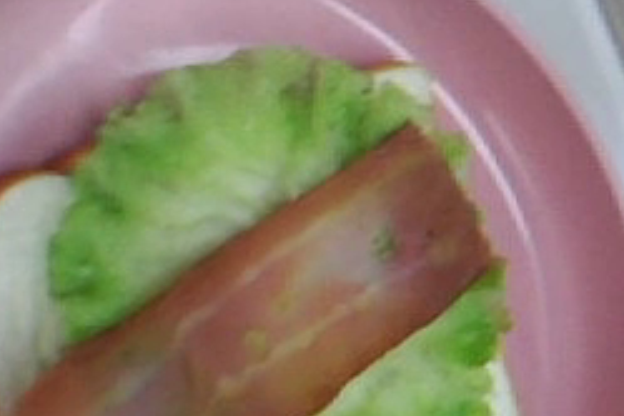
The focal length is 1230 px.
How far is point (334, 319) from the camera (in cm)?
28.5
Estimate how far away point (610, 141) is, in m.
0.364
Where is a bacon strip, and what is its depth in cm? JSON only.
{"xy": [166, 402], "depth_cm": 26.7}
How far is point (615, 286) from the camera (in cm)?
32.4
